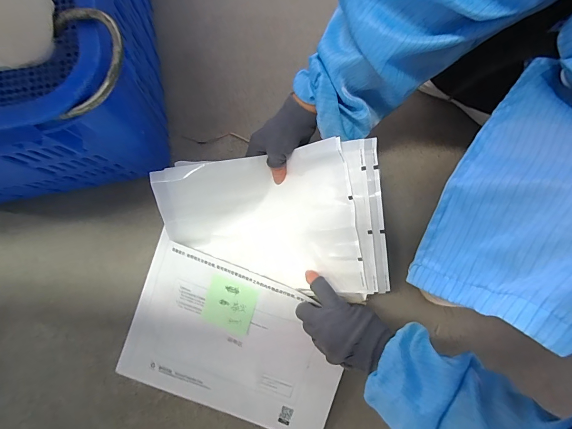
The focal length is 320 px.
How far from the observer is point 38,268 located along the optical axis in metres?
0.528

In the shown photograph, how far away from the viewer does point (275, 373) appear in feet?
1.590

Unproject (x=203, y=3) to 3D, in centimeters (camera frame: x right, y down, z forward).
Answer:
(-15.4, -39.5, 60.7)

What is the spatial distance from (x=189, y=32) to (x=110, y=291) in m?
0.477

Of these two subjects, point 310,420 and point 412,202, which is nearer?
point 310,420

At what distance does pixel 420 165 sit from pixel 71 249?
0.609 metres

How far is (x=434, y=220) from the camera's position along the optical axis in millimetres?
250

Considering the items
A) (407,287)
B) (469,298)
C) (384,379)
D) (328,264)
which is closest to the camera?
(469,298)

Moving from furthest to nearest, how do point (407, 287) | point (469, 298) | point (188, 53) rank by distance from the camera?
point (188, 53) > point (407, 287) > point (469, 298)

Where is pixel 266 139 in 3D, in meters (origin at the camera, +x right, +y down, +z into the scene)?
(-0.026, -0.103, 0.442)

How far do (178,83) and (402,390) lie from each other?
0.570m

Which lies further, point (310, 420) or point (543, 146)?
point (310, 420)

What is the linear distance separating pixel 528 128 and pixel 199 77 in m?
0.519

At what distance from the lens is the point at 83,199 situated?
0.542 m

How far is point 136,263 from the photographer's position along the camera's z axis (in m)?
0.533

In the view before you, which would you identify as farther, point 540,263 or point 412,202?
point 412,202

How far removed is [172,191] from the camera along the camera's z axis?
0.455 metres

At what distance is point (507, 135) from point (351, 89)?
0.186m

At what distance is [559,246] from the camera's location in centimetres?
18.5

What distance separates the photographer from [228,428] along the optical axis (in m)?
0.490

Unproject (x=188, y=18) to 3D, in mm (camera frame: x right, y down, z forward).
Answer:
(-180, -363, 600)

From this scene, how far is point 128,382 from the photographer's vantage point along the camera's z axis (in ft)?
1.627

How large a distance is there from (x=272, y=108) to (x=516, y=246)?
463mm
